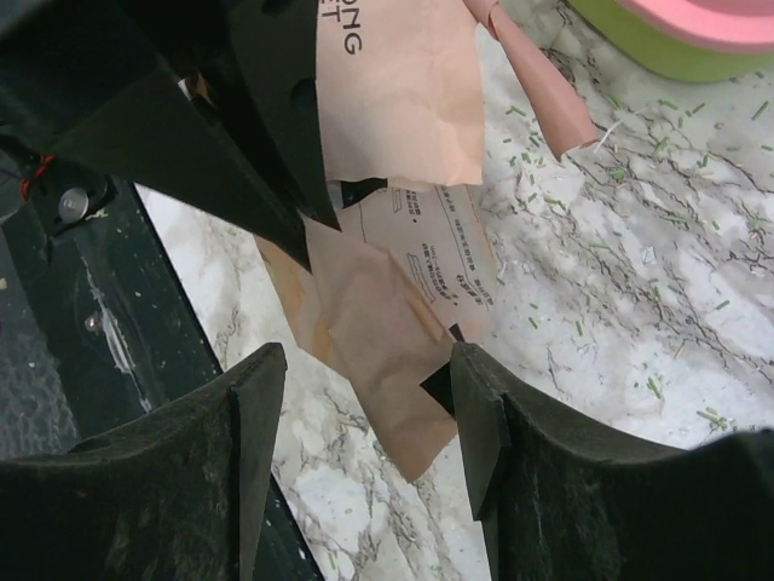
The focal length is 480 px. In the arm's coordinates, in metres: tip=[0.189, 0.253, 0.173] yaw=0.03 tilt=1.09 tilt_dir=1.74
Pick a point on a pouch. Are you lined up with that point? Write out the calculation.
Pouch: at (375, 328)
Going straight down, the gripper lands at: (367, 351)
Offset right in the image ≈ 0.004 m
Offset up in the image ≈ 0.006 m
Image right, in the arm's axes = (cos(yaw), sin(yaw)) = (cos(0.03), sin(0.03)) = (1.000, 0.030)
Image up, in the arm's axes = (-sin(yaw), cos(yaw)) = (-0.030, 1.000)
Move = offset right * image right + offset up * image up = 0.004 * (1.000, 0.030) + 0.006 * (-0.030, 1.000) = (0.004, 0.006) m
New position = tip + move = (0.189, 0.253) + (0.004, 0.006) = (0.193, 0.259) m
Distance to move = sqrt(0.004^2 + 0.006^2) = 0.007 m
Lined up (within 0.02 m)? 0.007 < 0.02, so yes
